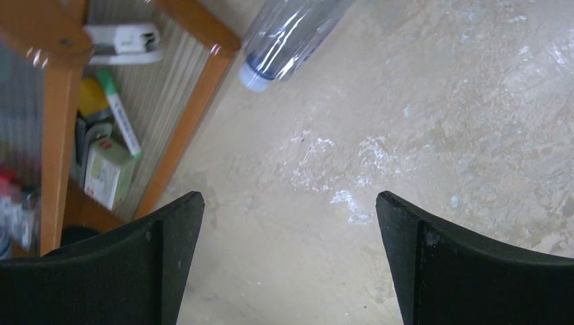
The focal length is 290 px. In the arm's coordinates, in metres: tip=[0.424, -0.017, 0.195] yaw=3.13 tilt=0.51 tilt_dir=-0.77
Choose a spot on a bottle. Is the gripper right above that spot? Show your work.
Bottle: pixel (292, 26)
Spot straight below the gripper: (358, 95)
Gap right in the picture ≈ -0.053 m
Gap up in the picture ≈ 0.064 m
Picture right, in the arm's axes = (cos(yaw), sin(yaw)) = (cos(3.13), sin(3.13)) = (-1.000, 0.012)
Picture up, in the arm's axes = (-sin(yaw), cos(yaw)) = (-0.012, -1.000)
Move = gap right × picture right + gap up × picture up = -0.053 × (-1.000, 0.012) + 0.064 × (-0.012, -1.000) = (0.052, -0.065) m
Goal = tip + move = (0.424, -0.017) + (0.052, -0.065) = (0.476, -0.082) m
Length of the move = √(0.052² + (-0.065)²) = 0.083 m
Lined up (within 0.02 m)? 0.083 ≥ 0.02, so no
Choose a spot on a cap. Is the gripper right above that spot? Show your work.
Cap: pixel (256, 82)
Spot straight below the gripper: (358, 95)
Gap right in the picture ≈ -0.087 m
Gap up in the picture ≈ 0.015 m
Picture right, in the arm's axes = (cos(yaw), sin(yaw)) = (cos(3.13), sin(3.13)) = (-1.000, 0.012)
Picture up, in the arm's axes = (-sin(yaw), cos(yaw)) = (-0.012, -1.000)
Move = gap right × picture right + gap up × picture up = -0.087 × (-1.000, 0.012) + 0.015 × (-0.012, -1.000) = (0.087, -0.016) m
Goal = tip + move = (0.424, -0.017) + (0.087, -0.016) = (0.511, -0.033) m
Length of the move = √(0.087² + (-0.016)²) = 0.088 m
Lined up (within 0.02 m)? 0.088 ≥ 0.02, so no
